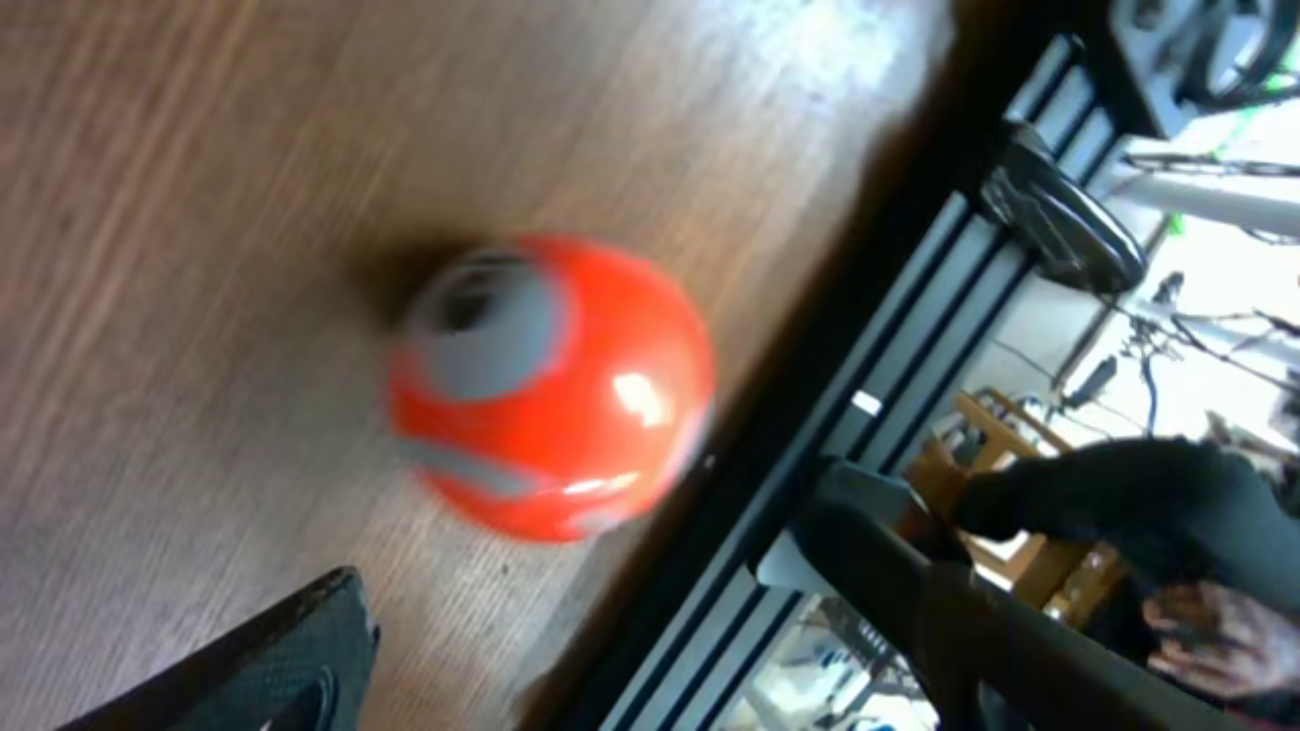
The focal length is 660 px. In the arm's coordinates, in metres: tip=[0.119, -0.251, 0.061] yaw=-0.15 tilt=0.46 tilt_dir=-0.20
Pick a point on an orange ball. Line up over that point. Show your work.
Orange ball: pixel (553, 376)
Where the gripper would land: (590, 509)
Error right in the picture ~ -0.004 m
Error up in the picture ~ 0.025 m
Picture right, in the arm's axes = (cos(yaw), sin(yaw)) = (cos(-0.15), sin(-0.15)) = (0.989, -0.149)
Picture up, in the arm's axes = (-sin(yaw), cos(yaw)) = (0.149, 0.989)
Move = error right * picture right + error up * picture up = -0.004 * (0.989, -0.149) + 0.025 * (0.149, 0.989) = (0.000, 0.025) m
New position = tip + move = (0.119, -0.251) + (0.000, 0.025) = (0.119, -0.226) m
Distance to move = sqrt(0.000**2 + 0.025**2) = 0.025 m
Already lined up (within 0.02 m)? 0.025 >= 0.02, so no
